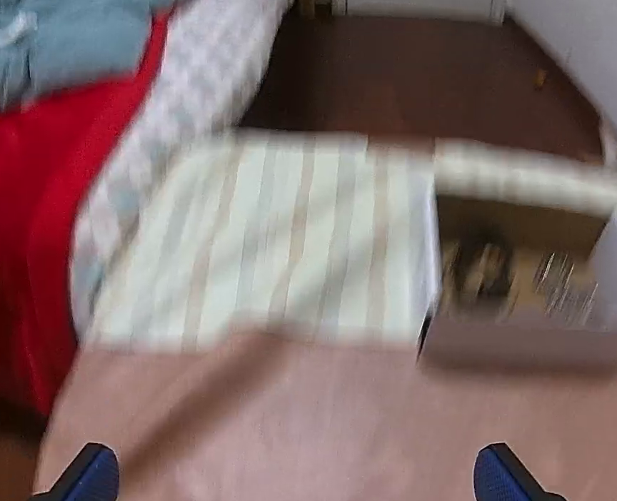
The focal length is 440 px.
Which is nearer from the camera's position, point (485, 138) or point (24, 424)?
point (24, 424)

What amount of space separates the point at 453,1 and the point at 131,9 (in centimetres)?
198.6

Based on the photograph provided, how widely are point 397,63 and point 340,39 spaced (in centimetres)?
35.6

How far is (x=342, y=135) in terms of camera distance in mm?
1292

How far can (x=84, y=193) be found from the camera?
1.334 ft

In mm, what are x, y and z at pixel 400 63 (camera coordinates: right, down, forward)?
(370, -772, 1646)

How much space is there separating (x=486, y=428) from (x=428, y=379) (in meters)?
0.057

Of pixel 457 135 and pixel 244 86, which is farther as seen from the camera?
pixel 457 135

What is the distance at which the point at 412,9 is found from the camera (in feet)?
6.863

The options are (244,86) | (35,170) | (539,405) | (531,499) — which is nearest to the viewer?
(531,499)

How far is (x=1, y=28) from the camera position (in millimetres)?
689

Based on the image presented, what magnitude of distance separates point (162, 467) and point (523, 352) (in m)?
0.268

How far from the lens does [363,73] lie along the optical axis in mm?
1581

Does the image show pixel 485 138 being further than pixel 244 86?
Yes

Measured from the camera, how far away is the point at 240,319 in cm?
32.9

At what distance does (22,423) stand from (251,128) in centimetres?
105.1

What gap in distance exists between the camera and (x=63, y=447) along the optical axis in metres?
0.275

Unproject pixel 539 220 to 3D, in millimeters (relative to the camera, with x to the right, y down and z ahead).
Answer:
(198, -32, 340)

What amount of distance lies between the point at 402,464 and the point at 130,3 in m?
0.807

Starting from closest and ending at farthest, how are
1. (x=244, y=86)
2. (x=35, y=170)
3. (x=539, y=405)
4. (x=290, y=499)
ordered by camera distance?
(x=290, y=499) < (x=539, y=405) < (x=35, y=170) < (x=244, y=86)

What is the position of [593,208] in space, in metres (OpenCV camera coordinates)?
(0.242, -0.045, 0.317)

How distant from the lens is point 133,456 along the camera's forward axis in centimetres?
25.6

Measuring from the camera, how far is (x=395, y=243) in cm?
38.1
